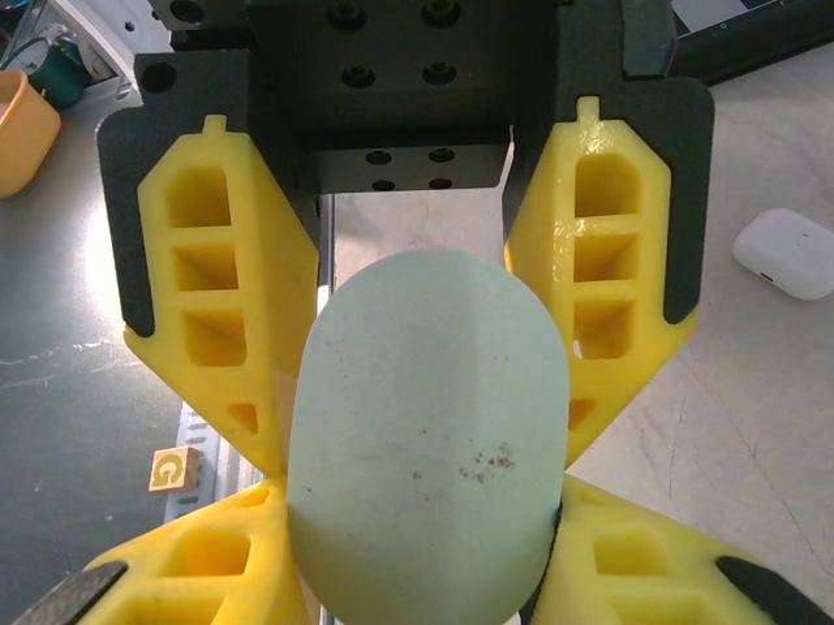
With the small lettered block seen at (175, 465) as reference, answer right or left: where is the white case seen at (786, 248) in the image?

right

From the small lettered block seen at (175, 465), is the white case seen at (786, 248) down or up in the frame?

up

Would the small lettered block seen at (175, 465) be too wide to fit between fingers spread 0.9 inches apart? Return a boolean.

True

